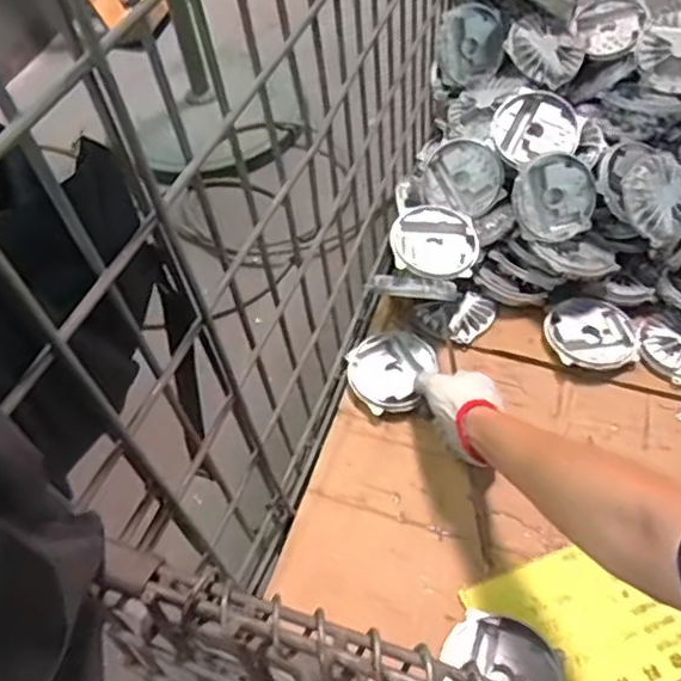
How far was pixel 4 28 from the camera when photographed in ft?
5.215

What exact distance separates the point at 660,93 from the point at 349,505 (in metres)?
0.670

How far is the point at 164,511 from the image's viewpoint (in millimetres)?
485

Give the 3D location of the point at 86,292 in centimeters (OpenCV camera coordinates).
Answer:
(-13.7, -2.6, 36.3)

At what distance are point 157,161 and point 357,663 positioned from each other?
1181 mm

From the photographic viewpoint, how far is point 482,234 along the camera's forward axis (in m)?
0.861

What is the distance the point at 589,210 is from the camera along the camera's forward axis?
832 millimetres

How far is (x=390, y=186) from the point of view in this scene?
2.881ft

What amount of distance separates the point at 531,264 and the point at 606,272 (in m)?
0.090

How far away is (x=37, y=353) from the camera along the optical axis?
13.11 inches

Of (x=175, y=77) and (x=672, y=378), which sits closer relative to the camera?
(x=672, y=378)

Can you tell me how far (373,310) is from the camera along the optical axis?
2.951ft

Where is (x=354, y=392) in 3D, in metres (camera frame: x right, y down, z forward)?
(0.016, 0.061, 0.803)

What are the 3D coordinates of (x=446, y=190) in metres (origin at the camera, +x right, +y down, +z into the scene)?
(0.146, -0.207, 0.921)

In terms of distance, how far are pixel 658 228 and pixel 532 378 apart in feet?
0.771

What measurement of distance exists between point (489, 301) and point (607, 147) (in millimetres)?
244

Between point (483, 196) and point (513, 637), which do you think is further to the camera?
point (483, 196)

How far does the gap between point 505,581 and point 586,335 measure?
0.320 meters

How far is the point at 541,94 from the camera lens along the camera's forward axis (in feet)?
2.803

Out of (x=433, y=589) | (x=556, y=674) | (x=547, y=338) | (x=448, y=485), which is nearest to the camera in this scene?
(x=556, y=674)

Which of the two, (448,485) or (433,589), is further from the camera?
(448,485)

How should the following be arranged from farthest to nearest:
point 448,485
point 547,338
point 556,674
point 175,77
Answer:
point 175,77
point 547,338
point 448,485
point 556,674

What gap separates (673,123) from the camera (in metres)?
0.892
